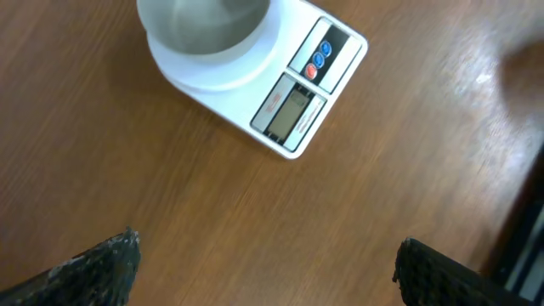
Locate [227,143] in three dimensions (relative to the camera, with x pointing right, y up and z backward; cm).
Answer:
(-5.0, 1.2, -30.9)

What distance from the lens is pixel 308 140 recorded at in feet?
0.954

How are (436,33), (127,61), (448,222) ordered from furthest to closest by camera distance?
(127,61) > (436,33) > (448,222)

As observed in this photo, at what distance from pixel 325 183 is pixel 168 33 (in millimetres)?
220

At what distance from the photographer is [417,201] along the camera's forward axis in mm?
288

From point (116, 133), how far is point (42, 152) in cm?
9.6

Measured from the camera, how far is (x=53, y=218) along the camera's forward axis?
316mm

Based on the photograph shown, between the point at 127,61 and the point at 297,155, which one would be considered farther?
the point at 127,61

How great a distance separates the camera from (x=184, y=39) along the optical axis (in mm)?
280

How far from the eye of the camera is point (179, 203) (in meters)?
0.306

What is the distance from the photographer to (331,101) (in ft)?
0.956

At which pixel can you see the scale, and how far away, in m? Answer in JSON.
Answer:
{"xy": [280, 94], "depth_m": 0.290}

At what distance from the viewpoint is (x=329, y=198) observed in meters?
0.295

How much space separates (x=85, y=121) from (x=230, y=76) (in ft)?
0.628

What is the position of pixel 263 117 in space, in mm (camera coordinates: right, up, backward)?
(-10, 37, -288)

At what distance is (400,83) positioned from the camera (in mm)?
303

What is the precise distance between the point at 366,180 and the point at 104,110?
31.3 centimetres

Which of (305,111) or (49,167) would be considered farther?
(49,167)
